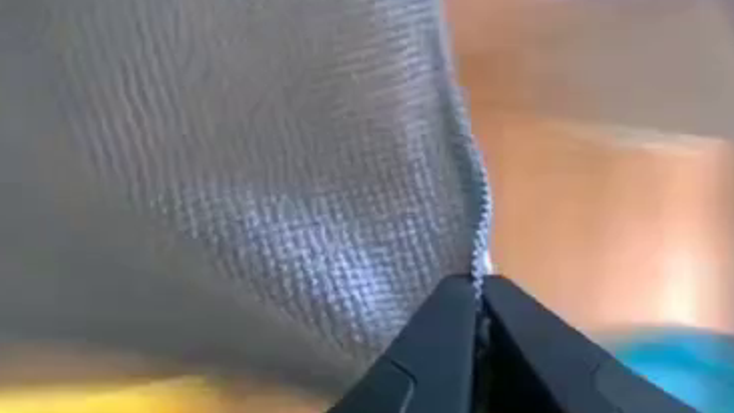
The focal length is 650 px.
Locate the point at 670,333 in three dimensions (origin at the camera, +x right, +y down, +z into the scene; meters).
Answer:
(0.204, 0.085, 0.423)

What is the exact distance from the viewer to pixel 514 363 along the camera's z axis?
7.8 centimetres

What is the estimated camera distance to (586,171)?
38.6cm

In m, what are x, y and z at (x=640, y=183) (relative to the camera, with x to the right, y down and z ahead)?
(0.178, -0.015, 0.408)

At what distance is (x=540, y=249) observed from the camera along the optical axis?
0.369 metres

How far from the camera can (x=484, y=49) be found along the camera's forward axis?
0.341m

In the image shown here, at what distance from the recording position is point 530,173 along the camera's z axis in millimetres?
367

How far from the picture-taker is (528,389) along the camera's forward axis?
73 mm

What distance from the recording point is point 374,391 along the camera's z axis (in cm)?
6.7

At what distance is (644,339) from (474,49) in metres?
0.224

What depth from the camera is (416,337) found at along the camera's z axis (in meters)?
0.080

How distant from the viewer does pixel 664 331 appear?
0.420m

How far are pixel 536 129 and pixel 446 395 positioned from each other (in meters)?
0.319

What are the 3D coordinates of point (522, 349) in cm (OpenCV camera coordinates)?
(1.9, 1.7, 7.6)

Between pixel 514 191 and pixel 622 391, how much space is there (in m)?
0.303
